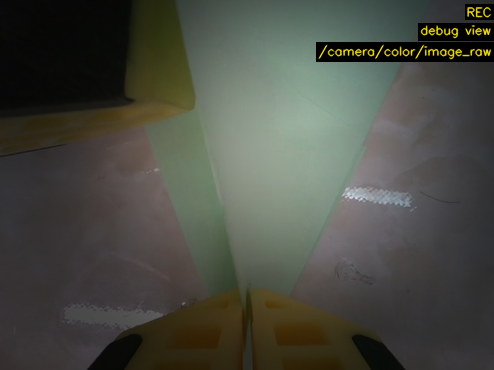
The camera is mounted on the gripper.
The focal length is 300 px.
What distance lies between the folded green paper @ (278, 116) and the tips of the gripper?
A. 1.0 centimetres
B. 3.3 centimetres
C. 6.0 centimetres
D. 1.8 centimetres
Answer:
C
